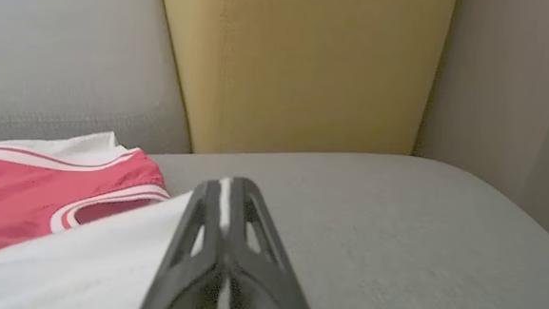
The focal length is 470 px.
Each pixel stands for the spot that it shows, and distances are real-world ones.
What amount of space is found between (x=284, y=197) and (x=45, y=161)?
0.686ft

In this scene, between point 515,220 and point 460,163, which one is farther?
point 460,163

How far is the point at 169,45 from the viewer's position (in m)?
0.922

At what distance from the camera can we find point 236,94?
57.7cm

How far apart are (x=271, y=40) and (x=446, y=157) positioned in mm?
288

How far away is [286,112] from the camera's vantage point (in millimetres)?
594

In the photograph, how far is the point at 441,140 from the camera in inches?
25.95

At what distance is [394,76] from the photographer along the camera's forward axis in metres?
0.605

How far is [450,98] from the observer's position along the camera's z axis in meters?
0.636

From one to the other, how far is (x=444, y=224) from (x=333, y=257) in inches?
4.74

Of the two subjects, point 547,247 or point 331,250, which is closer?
point 331,250

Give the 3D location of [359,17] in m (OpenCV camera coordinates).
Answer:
(0.095, -0.156, 0.550)

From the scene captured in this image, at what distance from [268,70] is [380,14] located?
0.463 ft

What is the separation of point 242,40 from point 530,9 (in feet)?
0.996

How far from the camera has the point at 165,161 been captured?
47.1cm

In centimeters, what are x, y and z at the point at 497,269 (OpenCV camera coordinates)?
(16.7, 8.7, 37.2)

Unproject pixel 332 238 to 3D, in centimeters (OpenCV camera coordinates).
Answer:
(4.4, 6.5, 37.3)

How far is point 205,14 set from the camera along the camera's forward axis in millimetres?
556

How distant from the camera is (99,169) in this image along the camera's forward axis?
377mm

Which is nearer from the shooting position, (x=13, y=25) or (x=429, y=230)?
(x=429, y=230)

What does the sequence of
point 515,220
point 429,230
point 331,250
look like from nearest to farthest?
point 331,250 → point 429,230 → point 515,220

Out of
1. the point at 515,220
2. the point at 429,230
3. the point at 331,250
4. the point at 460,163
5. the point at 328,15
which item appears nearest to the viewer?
the point at 331,250

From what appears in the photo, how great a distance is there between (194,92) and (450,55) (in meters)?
0.337
